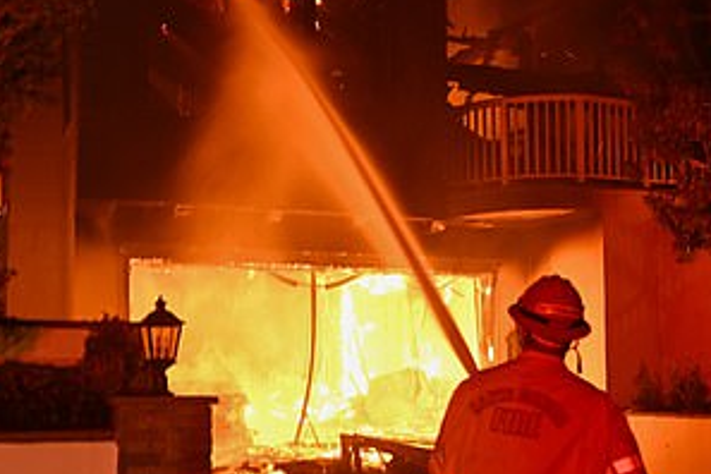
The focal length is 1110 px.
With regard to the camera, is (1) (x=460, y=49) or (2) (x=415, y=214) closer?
(2) (x=415, y=214)

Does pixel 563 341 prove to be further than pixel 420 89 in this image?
No

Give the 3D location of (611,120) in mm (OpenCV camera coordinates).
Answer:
(3701, -1670, 16102)

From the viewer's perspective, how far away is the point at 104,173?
15224 millimetres

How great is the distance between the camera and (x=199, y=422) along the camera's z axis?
7.24 metres

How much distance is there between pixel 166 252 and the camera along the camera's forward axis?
16.0 meters

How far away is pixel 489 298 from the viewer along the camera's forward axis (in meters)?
18.3

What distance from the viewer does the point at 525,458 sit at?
3.87 metres

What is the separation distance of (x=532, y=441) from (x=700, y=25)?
11296mm

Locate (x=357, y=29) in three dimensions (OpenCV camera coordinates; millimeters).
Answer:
(48, -3227, 17749)

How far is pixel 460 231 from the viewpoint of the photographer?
1766 cm

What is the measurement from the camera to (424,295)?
65.0 feet

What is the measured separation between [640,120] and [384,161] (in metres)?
4.08

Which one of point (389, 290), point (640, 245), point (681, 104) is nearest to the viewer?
point (681, 104)

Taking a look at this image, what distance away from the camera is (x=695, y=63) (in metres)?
14.0

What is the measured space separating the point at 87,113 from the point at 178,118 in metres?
1.22

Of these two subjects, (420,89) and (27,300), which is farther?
(420,89)

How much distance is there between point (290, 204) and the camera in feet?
51.5

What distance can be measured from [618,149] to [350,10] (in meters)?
4.87

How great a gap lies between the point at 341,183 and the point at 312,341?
4472 millimetres

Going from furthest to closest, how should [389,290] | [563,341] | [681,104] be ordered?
[389,290] > [681,104] > [563,341]

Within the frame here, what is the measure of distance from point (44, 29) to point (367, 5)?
9.54 metres

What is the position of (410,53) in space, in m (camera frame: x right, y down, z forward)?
(0.86, -2.81, 17.40)
